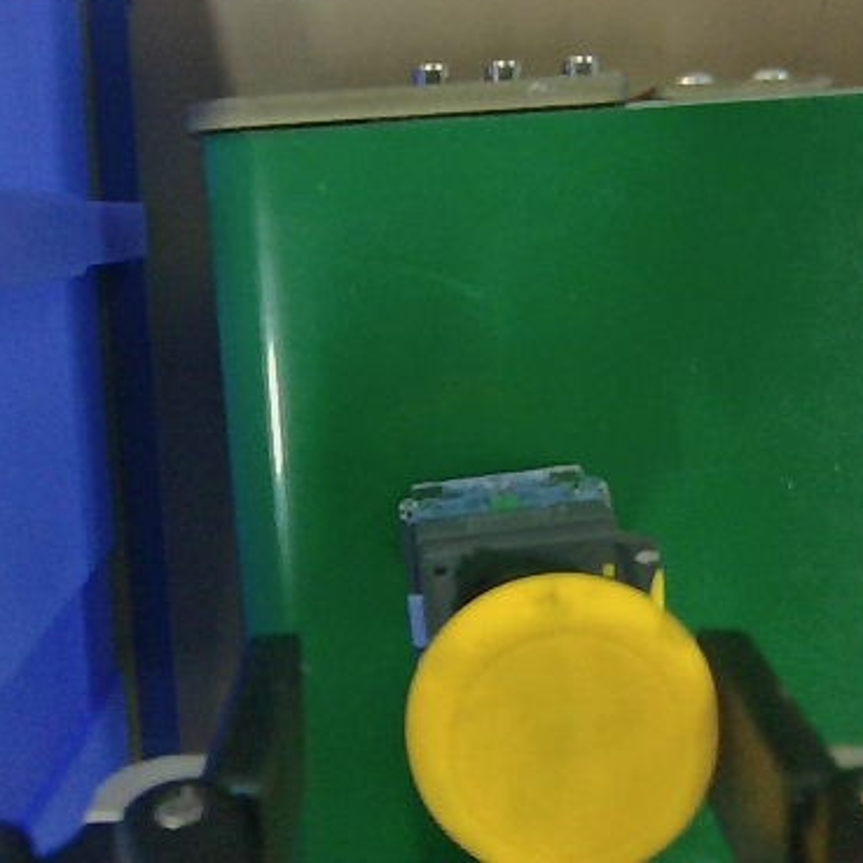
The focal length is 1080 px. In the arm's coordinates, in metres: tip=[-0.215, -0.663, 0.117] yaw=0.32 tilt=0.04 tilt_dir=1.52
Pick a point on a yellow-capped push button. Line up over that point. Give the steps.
Yellow-capped push button: at (562, 698)
Going straight down, the gripper lands at: (494, 693)
Error right in the image ≈ 0.007 m
Error up in the image ≈ 0.007 m
Image right, in the arm's axes = (cos(yaw), sin(yaw)) = (cos(0.32), sin(0.32)) = (0.949, 0.315)
Image up, in the arm's axes = (-sin(yaw), cos(yaw)) = (-0.315, 0.949)
Move = error right × image right + error up × image up = 0.007 × (0.949, 0.315) + 0.007 × (-0.315, 0.949) = (0.004, 0.009) m
New position = tip + move = (-0.215, -0.663) + (0.004, 0.009) = (-0.211, -0.654) m
Distance to move = √(0.004² + 0.009²) = 0.010 m
Lined up to begin with (within 0.02 m)? 0.010 < 0.02, so yes
